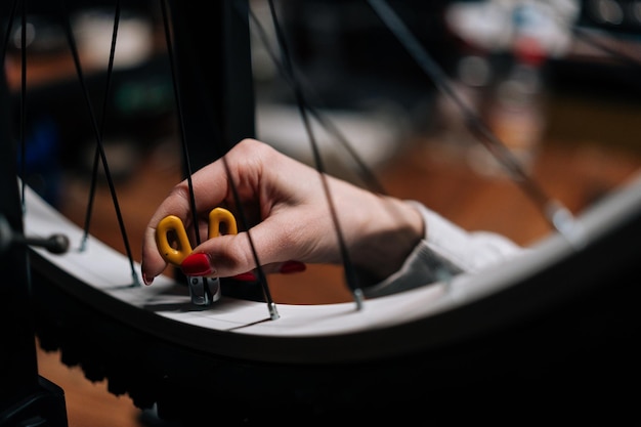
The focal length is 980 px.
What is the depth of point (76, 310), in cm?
57.5
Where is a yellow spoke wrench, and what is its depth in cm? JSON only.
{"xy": [183, 250], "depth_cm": 52.9}
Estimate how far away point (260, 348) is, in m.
0.506
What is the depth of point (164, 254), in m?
0.529
